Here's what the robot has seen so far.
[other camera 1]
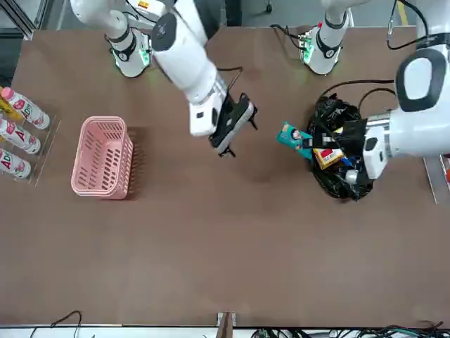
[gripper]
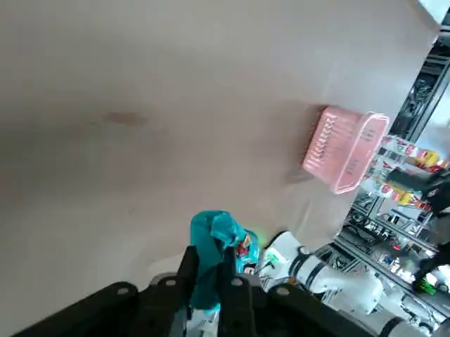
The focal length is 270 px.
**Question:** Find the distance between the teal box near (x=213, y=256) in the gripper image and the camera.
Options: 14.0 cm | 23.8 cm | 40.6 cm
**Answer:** 14.0 cm

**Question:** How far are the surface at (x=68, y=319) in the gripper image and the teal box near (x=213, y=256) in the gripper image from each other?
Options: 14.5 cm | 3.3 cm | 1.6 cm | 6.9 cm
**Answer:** 6.9 cm

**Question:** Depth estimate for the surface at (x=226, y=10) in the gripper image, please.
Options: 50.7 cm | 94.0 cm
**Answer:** 50.7 cm

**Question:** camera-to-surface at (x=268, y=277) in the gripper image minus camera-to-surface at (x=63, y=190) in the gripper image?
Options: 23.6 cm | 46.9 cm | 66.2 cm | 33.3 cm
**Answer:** 66.2 cm

